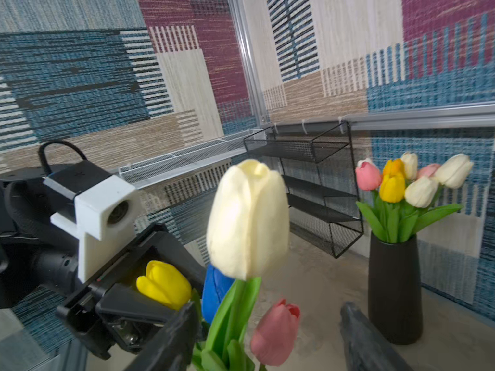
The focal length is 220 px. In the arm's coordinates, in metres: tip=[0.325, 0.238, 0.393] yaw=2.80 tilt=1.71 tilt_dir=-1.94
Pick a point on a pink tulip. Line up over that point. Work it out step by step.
Pink tulip: at (275, 334)
Going straight down, the gripper lands at: (266, 317)
Offset right in the picture ≈ -0.007 m (measured parallel to the ground, though from here the point appears right of the landing spot)
Offset up in the picture ≈ 0.044 m (measured parallel to the ground, though from here the point appears below the landing spot)
Picture right, in the arm's axes = (cos(yaw), sin(yaw)) = (cos(2.80), sin(2.80)) = (-0.942, 0.335)
Picture up, in the arm's axes = (-sin(yaw), cos(yaw)) = (-0.335, -0.942)
Move = offset right · picture right + offset up · picture up = -0.007 · (-0.942, 0.335) + 0.044 · (-0.335, -0.942) = (-0.008, -0.044) m
Goal = tip + move = (0.325, 0.238) + (-0.008, -0.044) = (0.317, 0.194) m
Length of the move = √((-0.008)² + (-0.044)²) = 0.045 m
Lined up to begin with (within 0.02 m)? 0.045 ≥ 0.02, so no
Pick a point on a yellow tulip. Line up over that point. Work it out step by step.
Yellow tulip: at (165, 284)
Going straight down, the gripper lands at: (266, 317)
Offset right in the picture ≈ -0.087 m
Offset up in the picture ≈ 0.069 m
Picture right, in the arm's axes = (cos(yaw), sin(yaw)) = (cos(2.80), sin(2.80)) = (-0.942, 0.335)
Picture up, in the arm's axes = (-sin(yaw), cos(yaw)) = (-0.335, -0.942)
Move = offset right · picture right + offset up · picture up = -0.087 · (-0.942, 0.335) + 0.069 · (-0.335, -0.942) = (0.059, -0.094) m
Goal = tip + move = (0.325, 0.238) + (0.059, -0.094) = (0.384, 0.144) m
Length of the move = √(0.059² + (-0.094)²) = 0.111 m
Lined up to begin with (within 0.02 m)? 0.111 ≥ 0.02, so no
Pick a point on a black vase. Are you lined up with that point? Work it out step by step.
Black vase: at (394, 284)
Going straight down, the gripper lands at: (266, 317)
Offset right in the picture ≈ 0.179 m
Offset up in the picture ≈ 0.239 m
Picture right, in the arm's axes = (cos(yaw), sin(yaw)) = (cos(2.80), sin(2.80)) = (-0.942, 0.335)
Picture up, in the arm's axes = (-sin(yaw), cos(yaw)) = (-0.335, -0.942)
Move = offset right · picture right + offset up · picture up = 0.179 · (-0.942, 0.335) + 0.239 · (-0.335, -0.942) = (-0.249, -0.165) m
Goal = tip + move = (0.325, 0.238) + (-0.249, -0.165) = (0.076, 0.073) m
Length of the move = √((-0.249)² + (-0.165)²) = 0.299 m
Lined up (within 0.02 m)? 0.299 ≥ 0.02, so no
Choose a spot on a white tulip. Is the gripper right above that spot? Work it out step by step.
White tulip: at (452, 172)
Going straight down, the gripper lands at: (266, 317)
Offset right in the picture ≈ 0.241 m
Offset up in the picture ≈ 0.205 m
Picture right, in the arm's axes = (cos(yaw), sin(yaw)) = (cos(2.80), sin(2.80)) = (-0.942, 0.335)
Picture up, in the arm's axes = (-sin(yaw), cos(yaw)) = (-0.335, -0.942)
Move = offset right · picture right + offset up · picture up = 0.241 · (-0.942, 0.335) + 0.205 · (-0.335, -0.942) = (-0.296, -0.112) m
Goal = tip + move = (0.325, 0.238) + (-0.296, -0.112) = (0.029, 0.126) m
Length of the move = √((-0.296)² + (-0.112)²) = 0.316 m
Lined up (within 0.02 m)? 0.316 ≥ 0.02, so no
